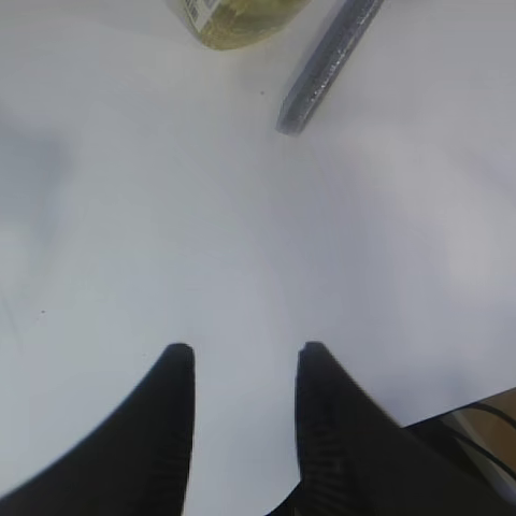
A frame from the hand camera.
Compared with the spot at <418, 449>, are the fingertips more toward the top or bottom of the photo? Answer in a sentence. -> The fingertips are nearer the top of the photo than the spot at <418, 449>.
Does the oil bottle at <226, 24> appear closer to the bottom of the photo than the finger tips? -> No.
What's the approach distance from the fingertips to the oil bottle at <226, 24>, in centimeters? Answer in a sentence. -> Only counting the approach direction, the oil bottle at <226, 24> is forward of the fingertip plane by 18.8 cm.
